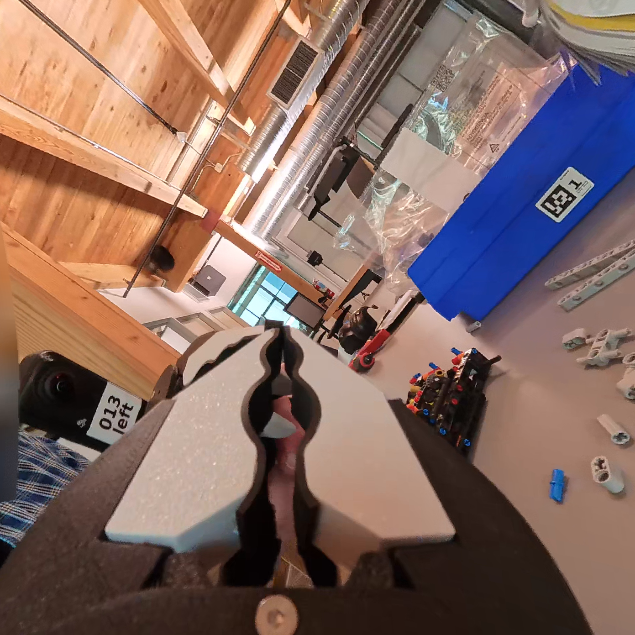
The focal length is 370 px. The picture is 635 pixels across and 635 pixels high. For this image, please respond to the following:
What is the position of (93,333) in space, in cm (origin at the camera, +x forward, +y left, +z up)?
(70.7, 45.7, -3.9)

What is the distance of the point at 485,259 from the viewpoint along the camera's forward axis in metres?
0.41

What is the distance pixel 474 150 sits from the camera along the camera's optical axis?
39.5 centimetres

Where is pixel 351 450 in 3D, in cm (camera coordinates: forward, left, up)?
(7.8, -0.7, -3.0)

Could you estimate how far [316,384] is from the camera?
0.10 meters

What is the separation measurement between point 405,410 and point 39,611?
0.08 meters

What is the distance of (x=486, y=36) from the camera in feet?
1.22

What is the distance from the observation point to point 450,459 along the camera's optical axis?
0.08 m

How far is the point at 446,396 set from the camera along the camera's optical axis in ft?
1.02

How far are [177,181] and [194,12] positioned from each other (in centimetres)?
178.3

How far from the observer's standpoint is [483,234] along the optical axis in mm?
406

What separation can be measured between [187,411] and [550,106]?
16.66 inches

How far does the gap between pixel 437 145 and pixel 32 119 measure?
3.18m

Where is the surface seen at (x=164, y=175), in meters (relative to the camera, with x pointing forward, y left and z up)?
(4.663, 1.922, 1.701)

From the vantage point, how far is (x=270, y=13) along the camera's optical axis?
4.73 metres

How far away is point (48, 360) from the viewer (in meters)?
0.20

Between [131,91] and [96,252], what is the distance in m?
1.75

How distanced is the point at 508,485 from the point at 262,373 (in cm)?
19.6
